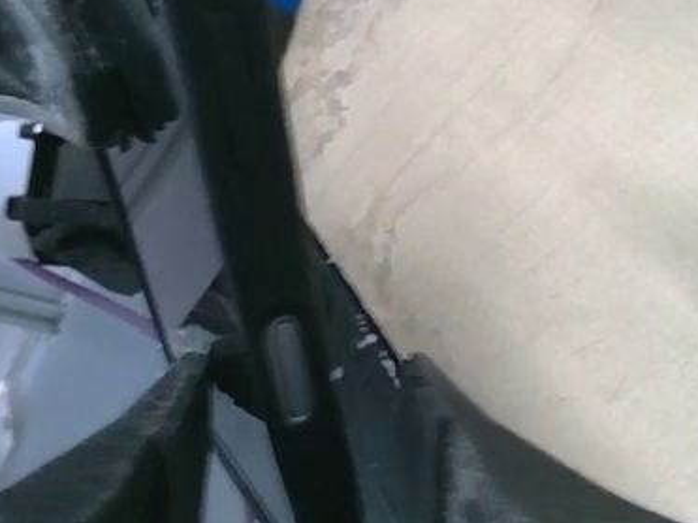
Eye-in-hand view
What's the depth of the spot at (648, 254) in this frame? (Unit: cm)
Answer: The spot at (648, 254) sits about 30.4 centimetres away.
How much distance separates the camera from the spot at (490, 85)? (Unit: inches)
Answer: Approximately 15.7 inches.
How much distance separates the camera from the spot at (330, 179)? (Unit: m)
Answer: 0.490 metres.
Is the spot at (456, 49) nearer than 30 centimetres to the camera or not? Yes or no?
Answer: no
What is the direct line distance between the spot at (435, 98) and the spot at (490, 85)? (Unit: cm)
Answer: Best guess: 3.8 centimetres.
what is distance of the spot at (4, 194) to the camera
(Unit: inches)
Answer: Estimated at 16.4 inches.
